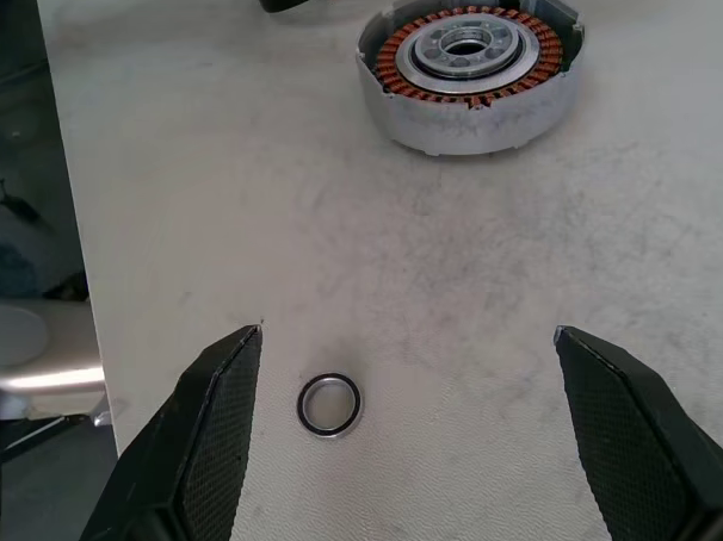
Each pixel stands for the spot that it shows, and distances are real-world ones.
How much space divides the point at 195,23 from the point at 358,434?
296 mm

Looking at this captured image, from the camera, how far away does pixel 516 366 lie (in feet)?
0.48

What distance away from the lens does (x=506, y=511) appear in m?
0.12

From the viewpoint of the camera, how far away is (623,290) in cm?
15.5

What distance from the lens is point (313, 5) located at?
0.985 ft

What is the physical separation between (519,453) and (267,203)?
13.5 centimetres

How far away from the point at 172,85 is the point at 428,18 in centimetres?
14.8

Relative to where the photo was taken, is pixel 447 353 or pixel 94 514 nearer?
pixel 94 514

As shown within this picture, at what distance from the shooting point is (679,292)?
0.15 metres

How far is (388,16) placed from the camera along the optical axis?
243mm

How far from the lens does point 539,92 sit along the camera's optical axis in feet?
0.60

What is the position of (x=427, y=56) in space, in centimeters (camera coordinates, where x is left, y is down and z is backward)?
(-3.0, -9.7, -21.2)

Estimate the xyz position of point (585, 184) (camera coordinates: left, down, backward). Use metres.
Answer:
(-0.087, -0.034, -0.183)

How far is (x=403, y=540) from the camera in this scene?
0.409 feet

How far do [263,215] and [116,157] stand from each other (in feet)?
0.32

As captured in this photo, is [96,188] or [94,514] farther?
[96,188]

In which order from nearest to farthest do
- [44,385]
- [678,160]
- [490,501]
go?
[490,501], [678,160], [44,385]

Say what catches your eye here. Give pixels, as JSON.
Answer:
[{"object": "tiny dark washer ring", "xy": [328, 404]}]
